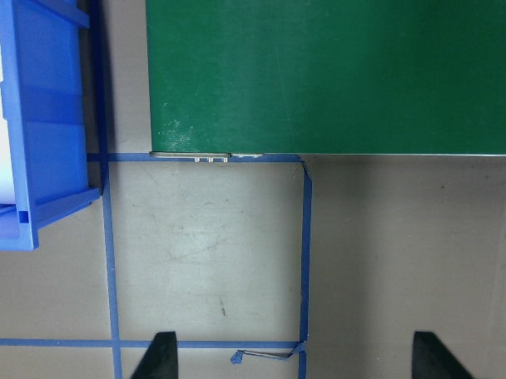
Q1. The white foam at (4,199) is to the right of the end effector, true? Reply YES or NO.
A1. NO

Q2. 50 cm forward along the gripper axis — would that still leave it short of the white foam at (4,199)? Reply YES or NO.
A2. NO

